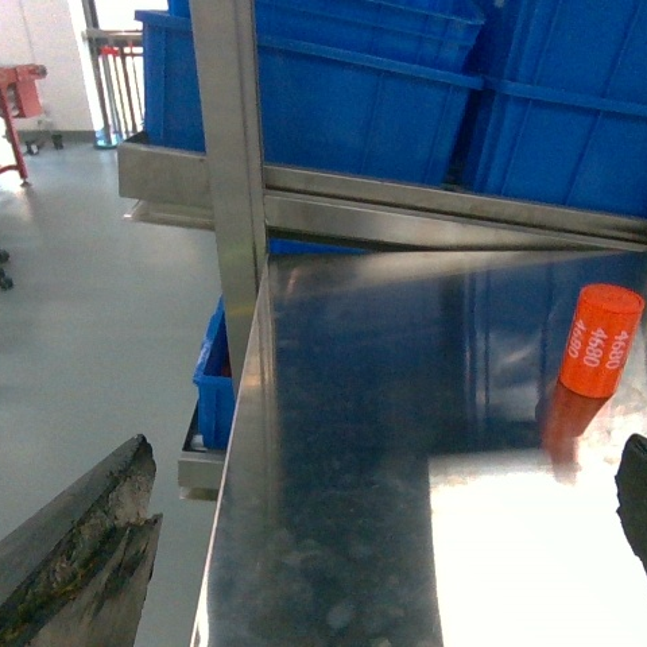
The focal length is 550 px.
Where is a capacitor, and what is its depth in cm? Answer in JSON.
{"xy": [600, 341], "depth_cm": 42.5}
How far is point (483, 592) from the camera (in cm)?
29.7
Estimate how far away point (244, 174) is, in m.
0.667
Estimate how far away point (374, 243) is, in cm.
75.2
